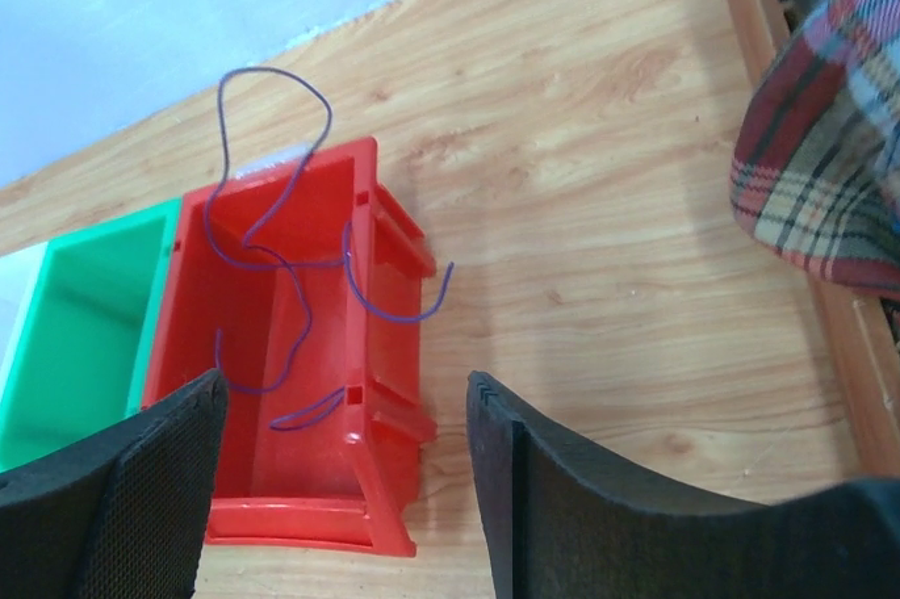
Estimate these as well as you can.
The off-center distance of the red plastic bin seen at (315,482) from the gripper centerline is 2.3 cm to the left.
I need to move sideways to line up with the green plastic bin seen at (71,393), and the move is 19.3 cm to the left.
Projected onto the approach axis, the distance from the fingertips to the red plastic bin seen at (315,482) comes to 4.2 cm.
The approach-axis offset between the TCP and the green plastic bin seen at (71,393) is 11.8 cm.
The left-right offset of the wooden tray seen at (884,417) with respect to the end effector is 15.8 cm to the right.
